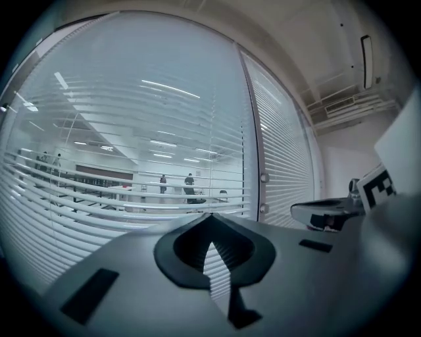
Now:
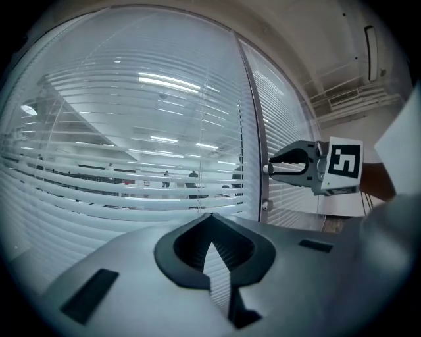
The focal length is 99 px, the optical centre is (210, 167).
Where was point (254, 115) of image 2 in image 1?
[253, 122]
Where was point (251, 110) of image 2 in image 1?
[250, 117]
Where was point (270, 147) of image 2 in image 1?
[267, 152]
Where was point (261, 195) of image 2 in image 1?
[258, 197]
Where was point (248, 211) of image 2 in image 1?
[246, 212]
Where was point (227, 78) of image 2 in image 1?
[228, 86]
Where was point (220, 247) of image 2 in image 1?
on the gripper
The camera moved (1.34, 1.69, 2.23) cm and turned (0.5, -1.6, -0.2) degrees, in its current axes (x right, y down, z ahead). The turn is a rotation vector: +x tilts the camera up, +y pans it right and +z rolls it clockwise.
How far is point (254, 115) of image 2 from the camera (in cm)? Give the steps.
Match in image 1: (253, 122)
Lens distortion: too large to triangulate
Depth by eye ~ 26.5 cm
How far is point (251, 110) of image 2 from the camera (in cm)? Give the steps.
Match in image 1: (250, 117)
Lens distortion: too large to triangulate
Depth by eye ~ 26.5 cm
